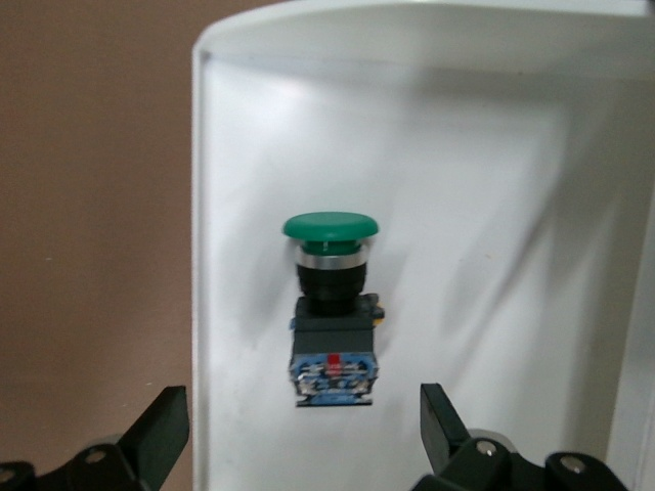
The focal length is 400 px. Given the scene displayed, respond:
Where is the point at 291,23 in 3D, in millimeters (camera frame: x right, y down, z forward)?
(-21, -123, 216)

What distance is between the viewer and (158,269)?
26.0 centimetres

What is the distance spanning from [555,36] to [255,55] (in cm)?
16.4

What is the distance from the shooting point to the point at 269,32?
0.222 meters

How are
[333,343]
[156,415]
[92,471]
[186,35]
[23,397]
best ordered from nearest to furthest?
[92,471] → [156,415] → [333,343] → [186,35] → [23,397]

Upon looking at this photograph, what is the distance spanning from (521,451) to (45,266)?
34.8 centimetres

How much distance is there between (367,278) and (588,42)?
177 mm

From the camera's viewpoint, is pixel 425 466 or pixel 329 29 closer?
pixel 329 29

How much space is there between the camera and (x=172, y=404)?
0.136m

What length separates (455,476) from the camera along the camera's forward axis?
0.298ft

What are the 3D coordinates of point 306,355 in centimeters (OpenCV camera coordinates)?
(-1.2, 5.7, 20.7)

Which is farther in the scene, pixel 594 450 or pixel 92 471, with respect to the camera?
pixel 594 450

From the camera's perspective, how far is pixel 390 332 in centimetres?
26.1

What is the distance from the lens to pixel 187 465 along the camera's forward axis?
0.914ft

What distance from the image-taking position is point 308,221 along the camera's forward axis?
23.1cm

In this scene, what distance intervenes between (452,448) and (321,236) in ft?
0.422

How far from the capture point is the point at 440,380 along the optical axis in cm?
26.5
